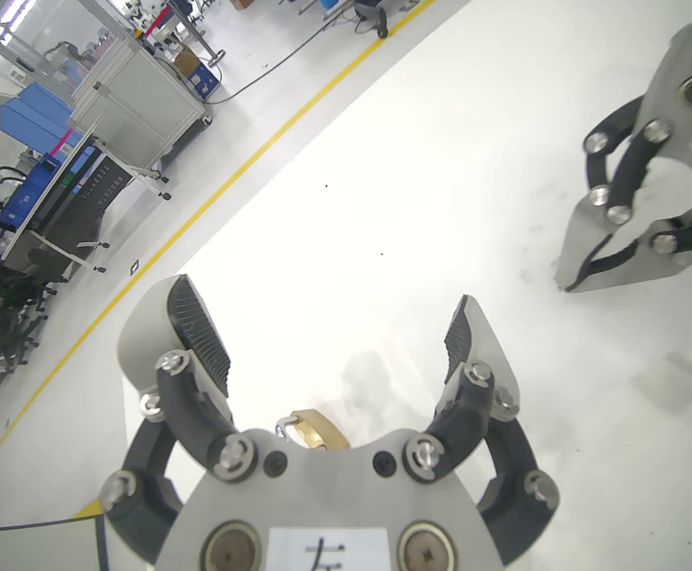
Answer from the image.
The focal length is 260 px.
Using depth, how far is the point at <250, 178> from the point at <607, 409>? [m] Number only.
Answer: 1.924
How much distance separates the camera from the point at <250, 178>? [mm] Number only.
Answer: 1729
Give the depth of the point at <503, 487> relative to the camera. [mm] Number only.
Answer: 66
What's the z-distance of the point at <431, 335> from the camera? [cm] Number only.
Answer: 20.5
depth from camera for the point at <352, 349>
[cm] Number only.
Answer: 23.1
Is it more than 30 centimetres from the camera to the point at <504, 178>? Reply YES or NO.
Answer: NO
